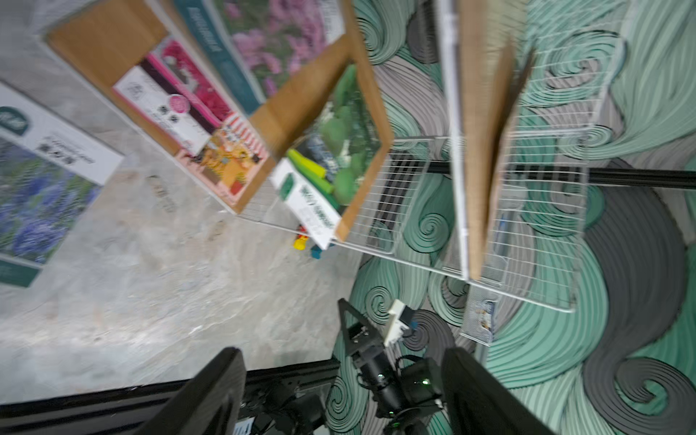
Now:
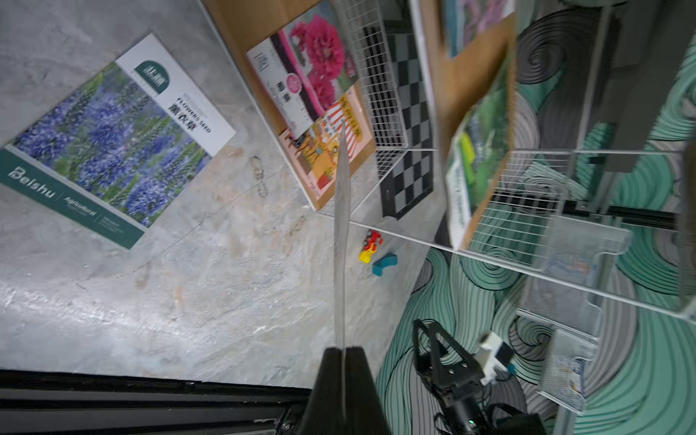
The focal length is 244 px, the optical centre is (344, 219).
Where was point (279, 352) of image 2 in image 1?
[222, 344]
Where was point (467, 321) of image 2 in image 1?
[409, 283]
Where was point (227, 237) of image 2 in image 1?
[138, 256]
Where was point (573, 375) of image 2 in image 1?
[486, 315]
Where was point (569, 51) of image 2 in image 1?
hidden
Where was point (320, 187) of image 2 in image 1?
[234, 193]
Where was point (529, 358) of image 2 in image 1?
[457, 306]
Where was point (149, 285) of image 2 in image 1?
[60, 315]
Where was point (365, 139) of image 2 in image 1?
hidden
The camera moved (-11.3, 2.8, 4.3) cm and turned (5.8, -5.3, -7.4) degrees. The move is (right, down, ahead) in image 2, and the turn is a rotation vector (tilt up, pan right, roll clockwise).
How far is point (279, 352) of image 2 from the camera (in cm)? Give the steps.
Match in image 1: (222, 344)
Lens distortion: small, but non-square pixels can throw off triangulation
Depth ≈ 44.4 cm
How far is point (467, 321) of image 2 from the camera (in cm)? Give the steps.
Match in image 1: (409, 283)
Lens distortion: small
Corrected for the turn = (409, 283) rotated by (-5.8, 5.3, 7.4) degrees = (425, 322)
Parallax in x = 425 - 467 = -42 px
Pixels from centre = 425 - 344 = 81 px
Depth = (focal length · move right - pixels from centre · move ahead) / parallax = (244 · (-11.3) - 81 · 4.3) / (-42) = (-2757.2 - 348.3) / (-42) = -3105.5 / (-42) = 73.9 cm
